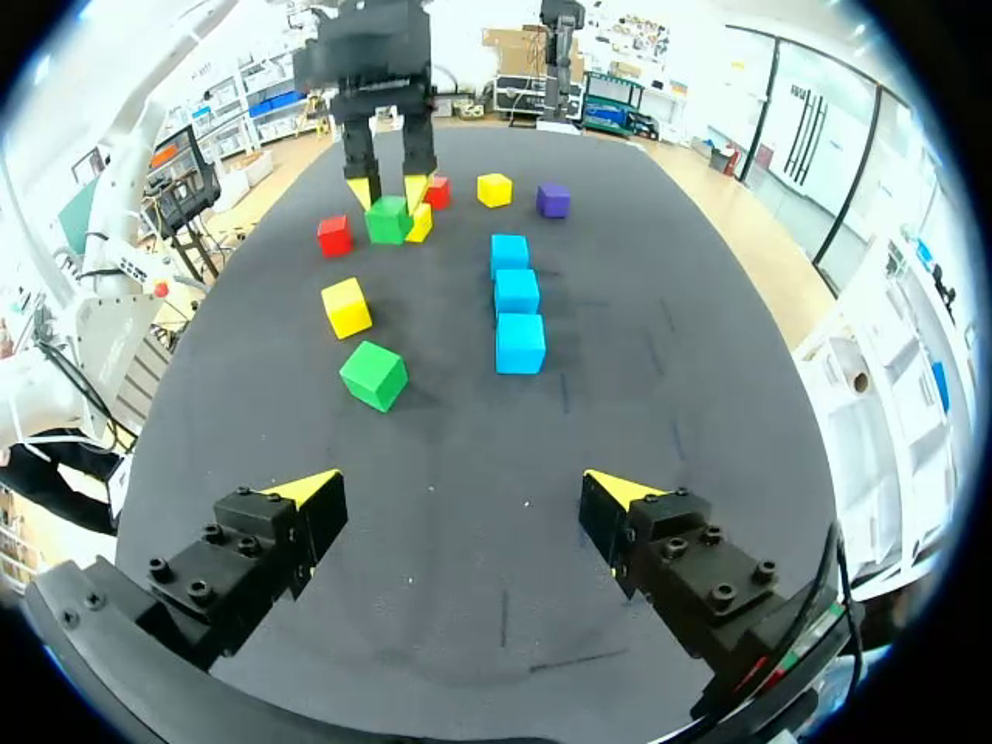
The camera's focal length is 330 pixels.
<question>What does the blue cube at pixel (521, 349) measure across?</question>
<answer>3 cm</answer>
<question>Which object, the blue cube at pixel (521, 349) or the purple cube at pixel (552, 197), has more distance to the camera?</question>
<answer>The purple cube</answer>
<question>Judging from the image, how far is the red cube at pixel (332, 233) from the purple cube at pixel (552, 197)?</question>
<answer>24 cm</answer>
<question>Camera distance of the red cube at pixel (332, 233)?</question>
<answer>29 cm</answer>
